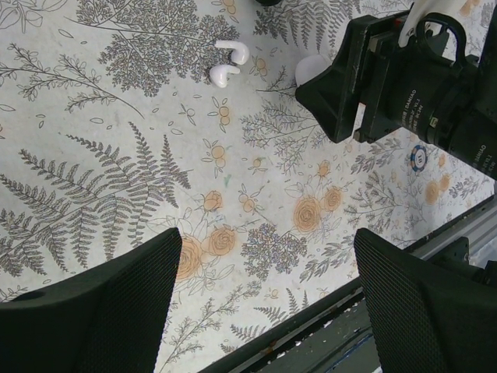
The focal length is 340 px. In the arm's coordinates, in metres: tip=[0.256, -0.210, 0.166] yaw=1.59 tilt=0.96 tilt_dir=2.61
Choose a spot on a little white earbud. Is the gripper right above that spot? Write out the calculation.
Little white earbud: pixel (241, 51)
Spot straight below the gripper: (158, 197)
Gap right in the picture: about 0.070 m
Gap up in the picture: about 0.125 m
Picture right, in the arm's axes = (cos(yaw), sin(yaw)) = (cos(1.59), sin(1.59)) = (-0.019, 1.000)
Picture up, in the arm's axes = (-sin(yaw), cos(yaw)) = (-1.000, -0.019)
Move = gap right * picture right + gap up * picture up = 0.070 * (-0.019, 1.000) + 0.125 * (-1.000, -0.019) = (-0.126, 0.068) m
Target = tip + move = (0.256, -0.210) + (-0.126, 0.068) = (0.130, -0.142) m
Distance to move = sqrt((-0.126)^2 + 0.068^2) = 0.143 m
Lined up (within 0.02 m)? 0.143 >= 0.02, so no
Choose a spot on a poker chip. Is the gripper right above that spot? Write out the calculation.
Poker chip: pixel (417, 155)
Spot straight below the gripper: (158, 197)
Gap right in the picture: about 0.374 m
Gap up in the picture: about 0.036 m
Picture right, in the arm's axes = (cos(yaw), sin(yaw)) = (cos(1.59), sin(1.59)) = (-0.019, 1.000)
Picture up, in the arm's axes = (-sin(yaw), cos(yaw)) = (-1.000, -0.019)
Move = gap right * picture right + gap up * picture up = 0.374 * (-0.019, 1.000) + 0.036 * (-1.000, -0.019) = (-0.043, 0.373) m
Target = tip + move = (0.256, -0.210) + (-0.043, 0.373) = (0.213, 0.163) m
Distance to move = sqrt((-0.043)^2 + 0.373^2) = 0.375 m
Lined up (within 0.02 m)? 0.375 >= 0.02, so no
